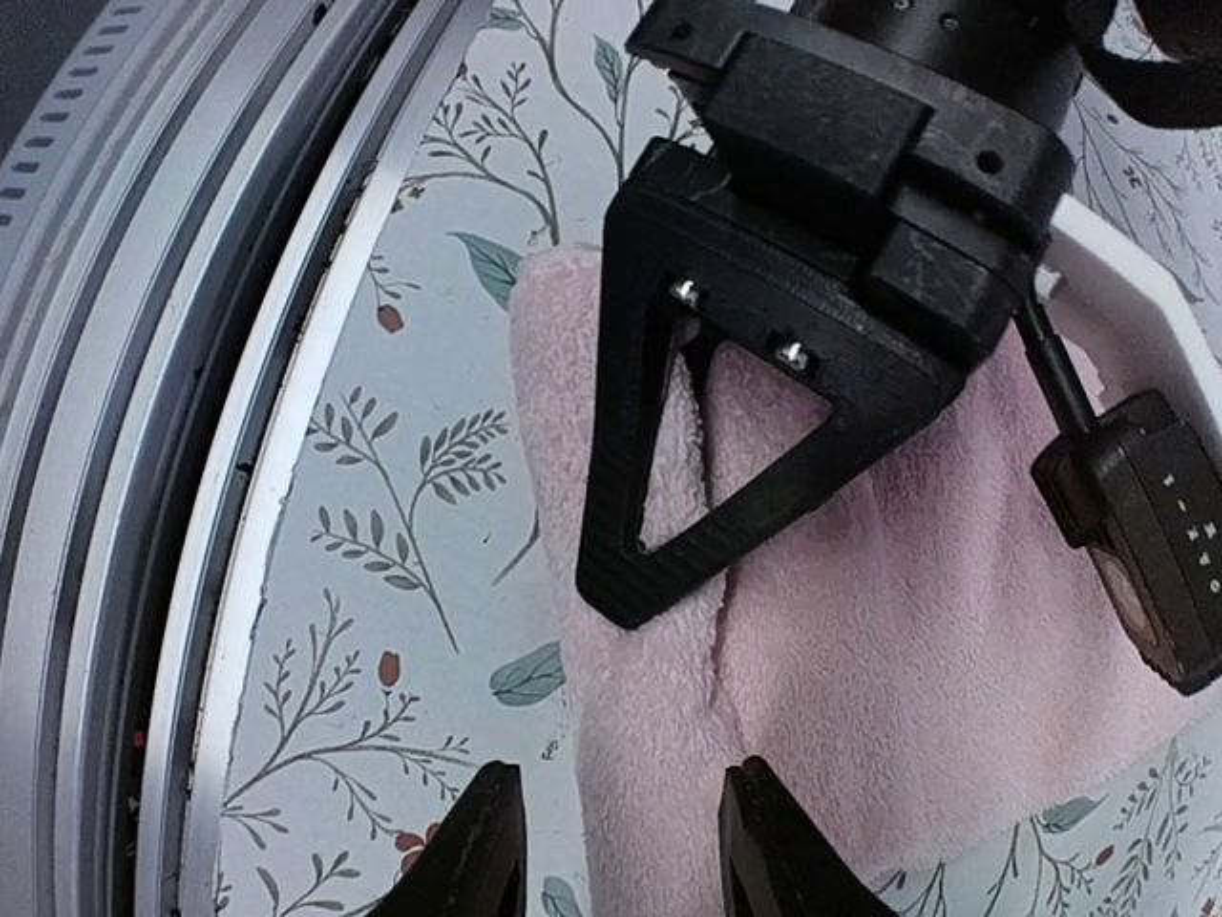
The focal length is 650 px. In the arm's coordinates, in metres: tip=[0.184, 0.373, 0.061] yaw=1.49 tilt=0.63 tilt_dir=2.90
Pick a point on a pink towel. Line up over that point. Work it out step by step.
Pink towel: at (927, 663)
Spot straight below the gripper: (602, 736)
Gap right in the image ≈ 0.080 m
Gap up in the image ≈ 0.008 m
Image right, in the arm's axes = (cos(yaw), sin(yaw)) = (cos(1.49), sin(1.49)) = (0.081, 0.997)
Image up, in the arm's axes = (-sin(yaw), cos(yaw)) = (-0.997, 0.081)
Move = gap right × image right + gap up × image up = 0.080 × (0.081, 0.997) + 0.008 × (-0.997, 0.081) = (-0.001, 0.080) m
Target = tip + move = (0.184, 0.373) + (-0.001, 0.080) = (0.183, 0.453) m
Distance to move = √((-0.001)² + 0.080²) = 0.080 m
Lined up before the move (within 0.02 m)? 0.080 ≥ 0.02, so no
